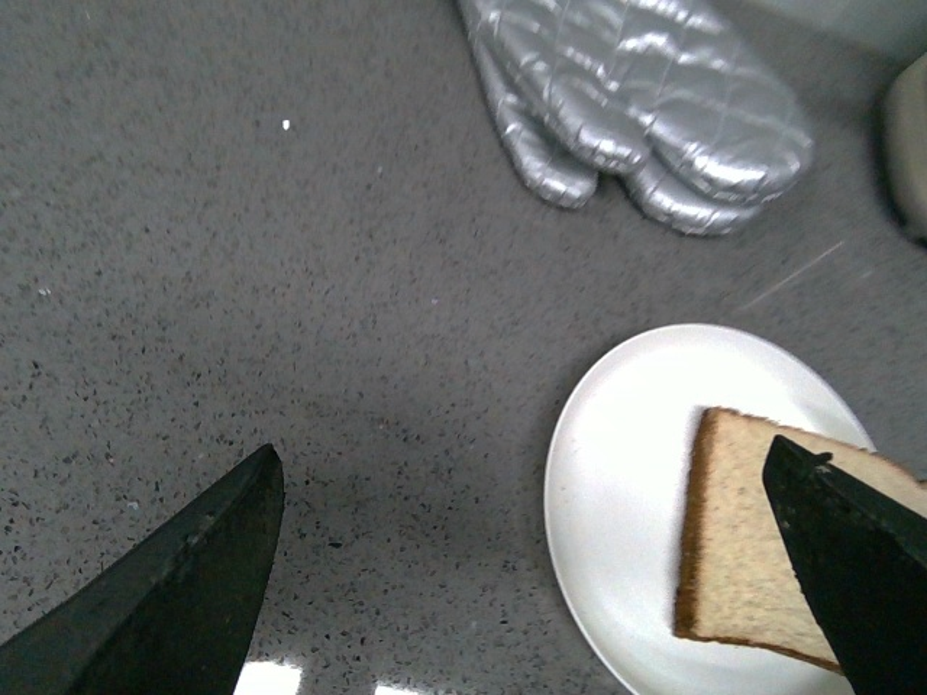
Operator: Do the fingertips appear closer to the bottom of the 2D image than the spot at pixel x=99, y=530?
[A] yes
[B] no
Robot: [B]
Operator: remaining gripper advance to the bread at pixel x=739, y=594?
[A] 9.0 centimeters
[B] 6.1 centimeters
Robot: [A]
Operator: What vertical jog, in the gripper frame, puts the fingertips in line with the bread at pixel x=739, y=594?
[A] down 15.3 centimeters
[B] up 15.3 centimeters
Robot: [A]
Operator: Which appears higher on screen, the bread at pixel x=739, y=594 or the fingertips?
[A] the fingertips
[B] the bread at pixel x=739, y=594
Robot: [A]
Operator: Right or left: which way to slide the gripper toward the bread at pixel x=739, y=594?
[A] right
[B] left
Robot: [A]
